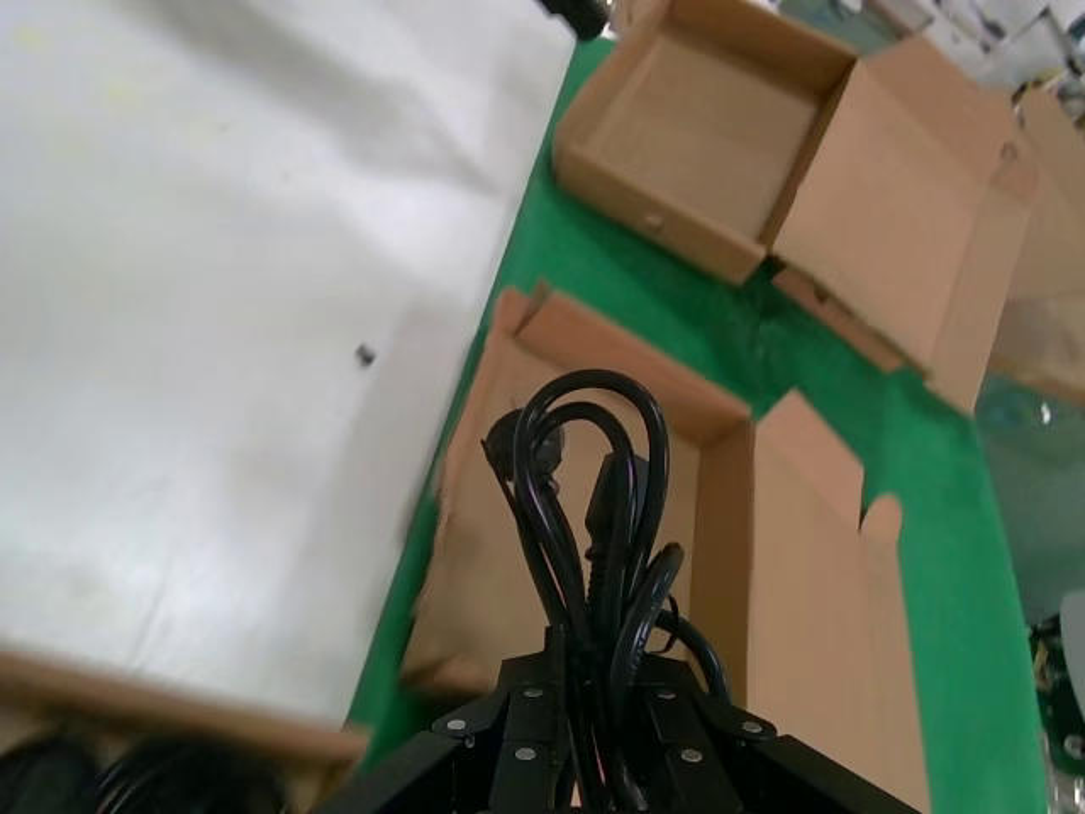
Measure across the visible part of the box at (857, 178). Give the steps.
Actual size ≈ 41.3 cm
Endpoints: (616, 47), (1014, 264)
Size in the image = √((1014 − 616)² + (264 − 47)²) = 453 px
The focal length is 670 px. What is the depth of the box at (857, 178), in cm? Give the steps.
Depth = focal length × actual size / size in the image = 670 × 41.3 / 453 = 61.1 cm
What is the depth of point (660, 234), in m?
0.552
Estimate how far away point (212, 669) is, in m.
0.295
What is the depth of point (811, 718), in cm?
41.2
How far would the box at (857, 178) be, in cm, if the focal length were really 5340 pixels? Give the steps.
Depth = focal length × actual size / size in the image = 5340 × 41.3 / 453 = 486.8 cm
